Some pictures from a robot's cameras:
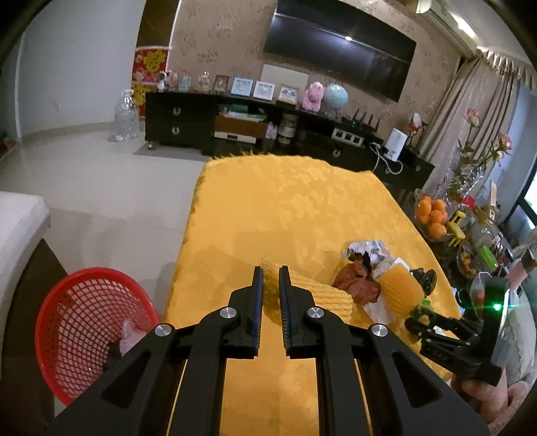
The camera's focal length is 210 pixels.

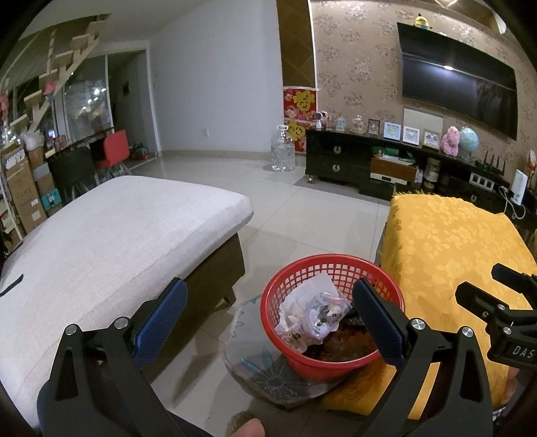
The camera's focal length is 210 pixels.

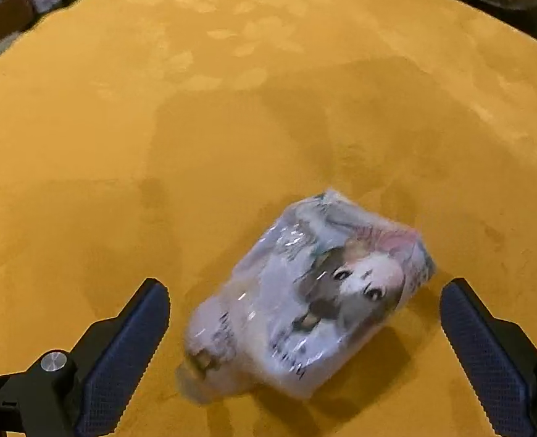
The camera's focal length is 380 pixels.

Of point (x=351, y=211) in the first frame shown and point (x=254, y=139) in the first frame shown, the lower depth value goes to point (x=351, y=211) in the first frame shown.
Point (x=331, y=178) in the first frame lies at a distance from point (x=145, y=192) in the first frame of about 89.1 cm.
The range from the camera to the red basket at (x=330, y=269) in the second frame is 35.2 cm.
